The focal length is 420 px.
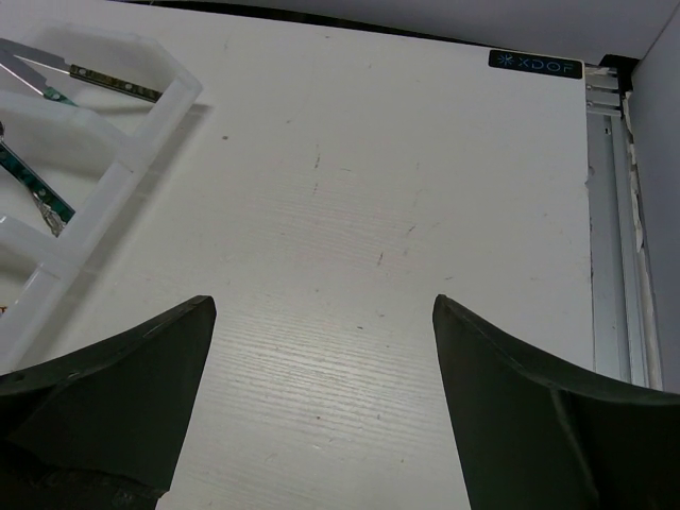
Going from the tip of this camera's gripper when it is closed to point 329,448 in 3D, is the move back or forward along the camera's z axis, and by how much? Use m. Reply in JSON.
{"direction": "forward", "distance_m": 0.163}

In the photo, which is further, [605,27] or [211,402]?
[605,27]

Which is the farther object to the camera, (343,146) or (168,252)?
(343,146)

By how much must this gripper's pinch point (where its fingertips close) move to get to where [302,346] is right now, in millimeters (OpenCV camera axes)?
(-26, 55, 201)

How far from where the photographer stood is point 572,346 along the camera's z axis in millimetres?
341

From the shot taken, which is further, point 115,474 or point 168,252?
point 168,252

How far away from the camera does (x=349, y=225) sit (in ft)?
1.330

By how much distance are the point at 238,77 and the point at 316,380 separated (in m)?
0.385

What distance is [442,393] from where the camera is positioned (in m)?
0.328

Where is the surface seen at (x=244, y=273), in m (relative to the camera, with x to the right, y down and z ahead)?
(-0.088, 0.011, 0.386)

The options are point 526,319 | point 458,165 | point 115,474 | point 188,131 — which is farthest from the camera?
point 188,131

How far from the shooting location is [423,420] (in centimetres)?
32.0

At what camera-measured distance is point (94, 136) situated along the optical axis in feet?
1.259

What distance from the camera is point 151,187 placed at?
0.438 m

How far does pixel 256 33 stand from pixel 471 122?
0.311 metres

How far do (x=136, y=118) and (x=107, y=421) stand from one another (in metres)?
0.489

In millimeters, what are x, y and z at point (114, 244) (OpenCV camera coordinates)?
(-222, -16, 406)

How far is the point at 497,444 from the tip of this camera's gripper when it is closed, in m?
0.075

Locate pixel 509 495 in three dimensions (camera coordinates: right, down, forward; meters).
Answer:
(0.036, 0.049, 0.087)

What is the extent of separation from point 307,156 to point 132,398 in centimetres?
38.5

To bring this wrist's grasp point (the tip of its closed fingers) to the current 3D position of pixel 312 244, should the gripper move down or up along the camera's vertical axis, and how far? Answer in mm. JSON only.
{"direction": "up", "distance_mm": 32}

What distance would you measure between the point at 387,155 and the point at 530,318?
0.217 m

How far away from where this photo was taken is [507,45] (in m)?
0.539

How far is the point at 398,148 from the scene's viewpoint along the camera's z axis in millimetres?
449

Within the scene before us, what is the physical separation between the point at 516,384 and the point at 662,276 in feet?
1.286

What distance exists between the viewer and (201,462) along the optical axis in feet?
1.022

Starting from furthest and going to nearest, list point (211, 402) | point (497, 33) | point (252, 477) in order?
point (497, 33) > point (211, 402) > point (252, 477)
